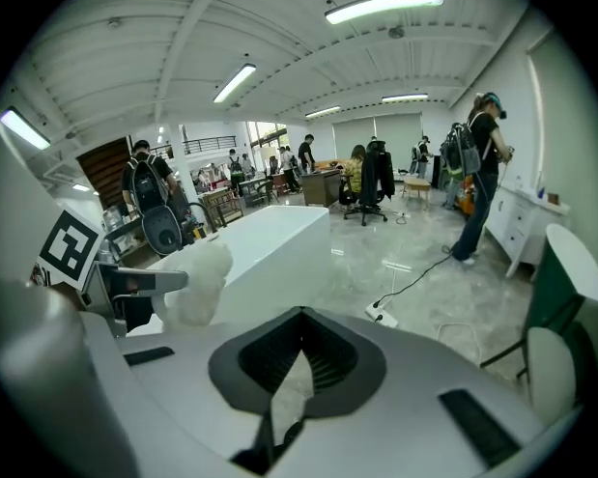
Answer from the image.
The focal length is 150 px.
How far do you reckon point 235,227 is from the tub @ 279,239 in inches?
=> 21.1 inches or so.
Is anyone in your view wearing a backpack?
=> Yes, more than one person is.
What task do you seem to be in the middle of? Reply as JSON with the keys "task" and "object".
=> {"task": "handling or wiping with a fluffy item beside a white tub", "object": "white fluffy item"}
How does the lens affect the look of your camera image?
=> Wide fisheye distortion with dark corners.
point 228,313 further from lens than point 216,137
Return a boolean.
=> false
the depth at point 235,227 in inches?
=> About 44.3 inches from the camera.
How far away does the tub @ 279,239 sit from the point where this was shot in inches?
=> 31.3 inches from the camera.
